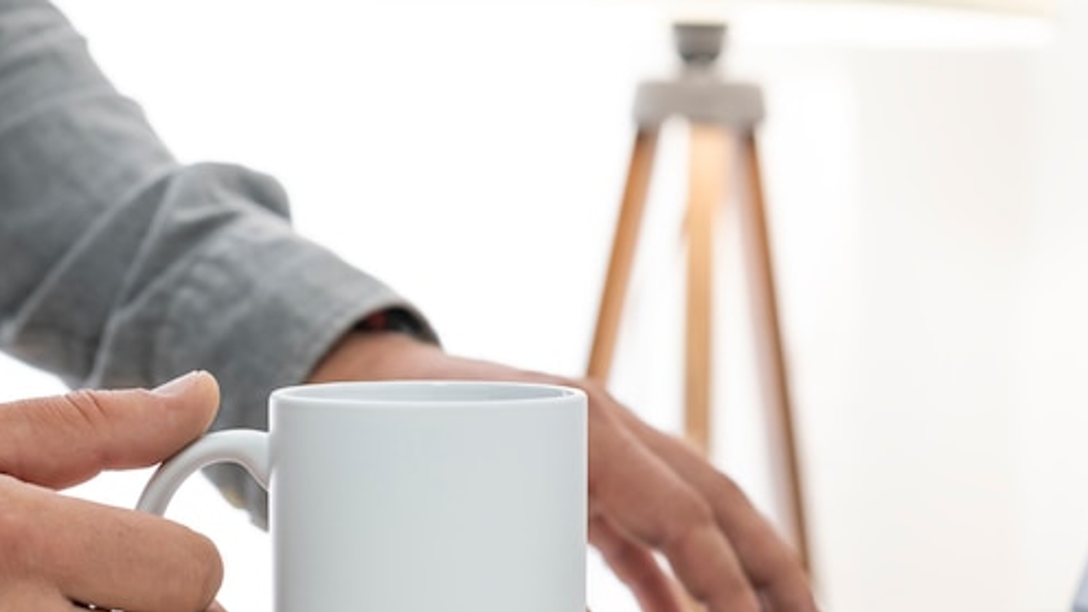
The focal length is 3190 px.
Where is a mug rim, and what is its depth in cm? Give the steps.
Location: (426, 393)
Edge pixels: (270, 393), (584, 393)
Span in the image = 584 - 270 = 314 px
Real span ≈ 8.2 cm
Distance from the camera = focal length · real span / span in the image = 3190 · 8.2 / 314 = 83.3 cm
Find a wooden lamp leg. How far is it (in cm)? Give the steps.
Location: (703, 277)
Edge pixels: (698, 448), (703, 123)
Span in the image = √((703 - 698)² + (448 - 123)²) = 325 px
Real span ≈ 18.6 cm
Distance from the camera = focal length · real span / span in the image = 3190 · 18.6 / 325 = 182.6 cm
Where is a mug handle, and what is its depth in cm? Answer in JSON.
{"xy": [161, 499], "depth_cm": 82.3}
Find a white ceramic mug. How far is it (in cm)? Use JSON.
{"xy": [415, 580], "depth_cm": 78.2}
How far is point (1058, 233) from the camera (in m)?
2.256
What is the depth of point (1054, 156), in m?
2.261
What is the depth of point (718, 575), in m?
1.011
